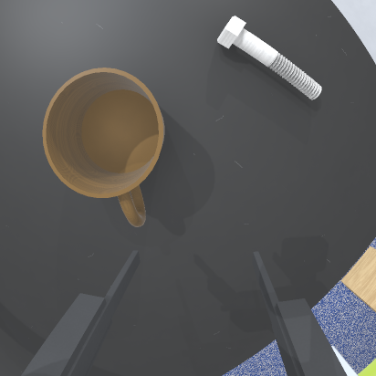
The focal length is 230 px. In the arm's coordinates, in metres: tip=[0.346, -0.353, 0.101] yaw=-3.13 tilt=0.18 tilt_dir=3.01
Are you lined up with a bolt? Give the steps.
Bolt: pixel (267, 57)
Going straight down, the gripper lands at: (184, 213)
Gap right in the image ≈ 0.079 m
Gap up in the image ≈ 0.158 m
Image right, in the arm's axes = (cos(yaw), sin(yaw)) = (cos(-3.13), sin(-3.13)) = (-1.000, -0.012)
Image up, in the arm's axes = (-sin(yaw), cos(yaw)) = (0.012, -1.000)
Move = gap right * image right + gap up * image up = 0.079 * (-1.000, -0.012) + 0.158 * (0.012, -1.000) = (-0.077, -0.159) m
Goal = tip + move = (0.346, -0.353) + (-0.077, -0.159) = (0.269, -0.512) m
Distance to move = sqrt((-0.077)^2 + (-0.159)^2) = 0.177 m
Lined up (within 0.02 m)? 0.177 >= 0.02, so no
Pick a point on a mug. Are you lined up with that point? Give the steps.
Mug: pixel (104, 137)
Going straight down, the gripper lands at: (184, 213)
Gap right in the image ≈ -0.076 m
Gap up in the image ≈ 0.081 m
Image right, in the arm's axes = (cos(yaw), sin(yaw)) = (cos(-3.13), sin(-3.13)) = (-1.000, -0.012)
Image up, in the arm's axes = (-sin(yaw), cos(yaw)) = (0.012, -1.000)
Move = gap right * image right + gap up * image up = -0.076 * (-1.000, -0.012) + 0.081 * (0.012, -1.000) = (0.077, -0.080) m
Goal = tip + move = (0.346, -0.353) + (0.077, -0.080) = (0.423, -0.433) m
Distance to move = sqrt(0.077^2 + (-0.080)^2) = 0.111 m
Lined up (within 0.02 m)? 0.111 >= 0.02, so no
